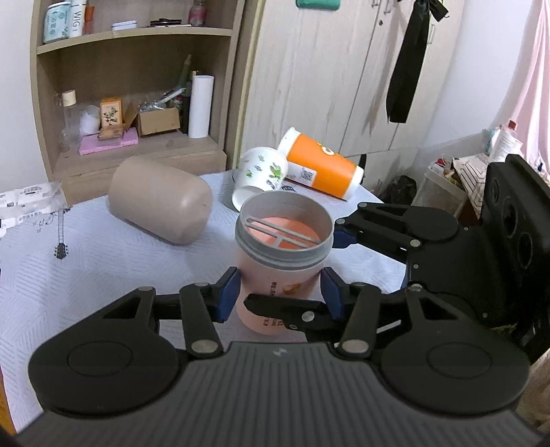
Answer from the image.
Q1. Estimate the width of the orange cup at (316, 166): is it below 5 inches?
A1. yes

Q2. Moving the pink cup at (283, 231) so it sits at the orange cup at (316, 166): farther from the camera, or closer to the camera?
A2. farther

